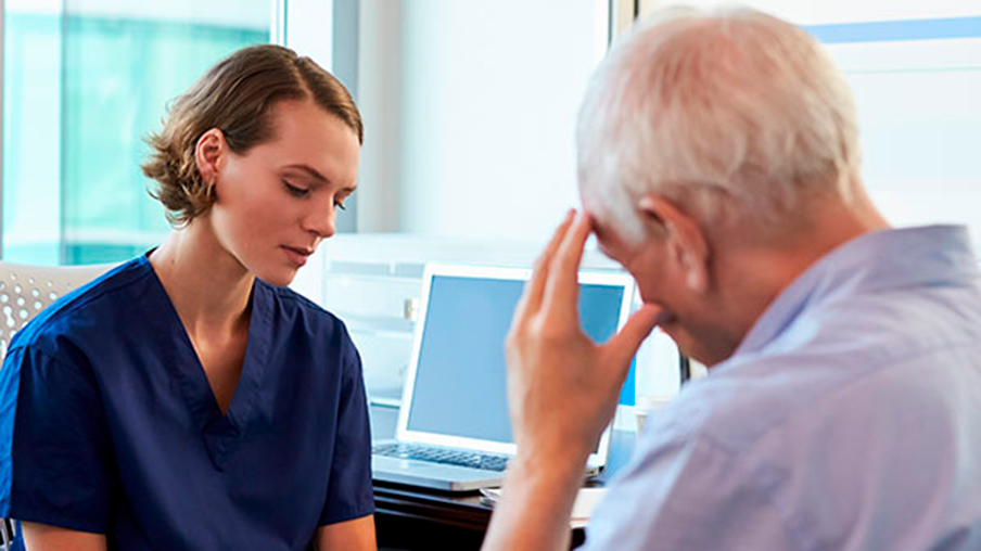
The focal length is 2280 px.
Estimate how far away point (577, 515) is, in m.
2.502
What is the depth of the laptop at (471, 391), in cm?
282.9
